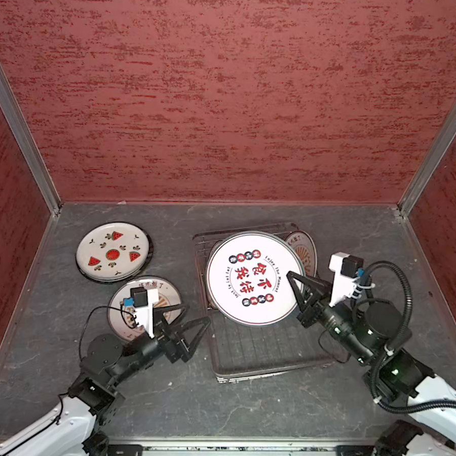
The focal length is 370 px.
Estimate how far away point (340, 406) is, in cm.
83.6
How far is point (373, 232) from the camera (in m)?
1.184
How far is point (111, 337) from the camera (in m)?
0.615
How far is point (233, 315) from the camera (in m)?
0.762
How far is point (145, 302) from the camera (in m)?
0.674
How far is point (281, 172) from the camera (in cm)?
118.1
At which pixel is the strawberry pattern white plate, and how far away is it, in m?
(109, 251), 1.083 m
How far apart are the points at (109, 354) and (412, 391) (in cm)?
47.3
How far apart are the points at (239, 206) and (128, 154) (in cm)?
40.2
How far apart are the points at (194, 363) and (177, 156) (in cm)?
60.6
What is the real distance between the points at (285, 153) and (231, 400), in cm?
71.3
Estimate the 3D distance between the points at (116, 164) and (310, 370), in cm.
82.1
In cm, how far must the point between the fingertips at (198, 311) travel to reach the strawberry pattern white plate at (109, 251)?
45.6
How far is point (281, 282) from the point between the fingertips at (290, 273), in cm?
2.6
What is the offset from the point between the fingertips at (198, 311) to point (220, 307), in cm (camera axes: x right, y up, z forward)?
4.5, 0.5, 2.3
